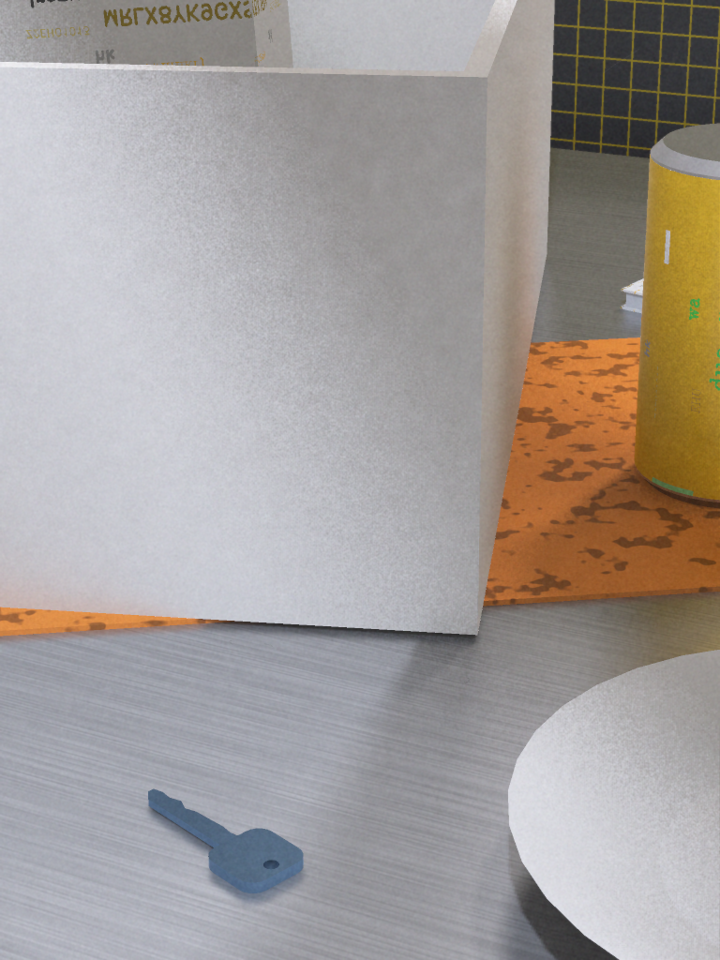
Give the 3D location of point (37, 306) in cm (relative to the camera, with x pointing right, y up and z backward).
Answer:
(-9.5, 5.1, -57.4)

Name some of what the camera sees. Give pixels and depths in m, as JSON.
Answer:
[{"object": "key", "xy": [232, 853], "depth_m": 0.489}]

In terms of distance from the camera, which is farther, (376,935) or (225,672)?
(225,672)

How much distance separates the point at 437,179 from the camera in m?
0.543

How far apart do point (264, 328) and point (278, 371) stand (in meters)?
0.014

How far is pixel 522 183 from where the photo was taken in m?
0.722

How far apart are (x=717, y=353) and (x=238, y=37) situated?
190mm

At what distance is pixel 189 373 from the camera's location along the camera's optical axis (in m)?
0.576

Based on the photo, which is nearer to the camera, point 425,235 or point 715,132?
point 425,235

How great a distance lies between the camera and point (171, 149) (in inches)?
21.65

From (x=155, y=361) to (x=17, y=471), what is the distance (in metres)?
0.058

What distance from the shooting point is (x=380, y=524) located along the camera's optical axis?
58.7 cm

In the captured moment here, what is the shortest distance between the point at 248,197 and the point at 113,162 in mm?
40

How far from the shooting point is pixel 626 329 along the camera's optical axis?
861mm

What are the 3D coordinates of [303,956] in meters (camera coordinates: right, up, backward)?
(-0.013, -0.111, -0.456)

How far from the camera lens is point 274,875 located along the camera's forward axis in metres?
0.480

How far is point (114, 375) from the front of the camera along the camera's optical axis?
22.83 inches
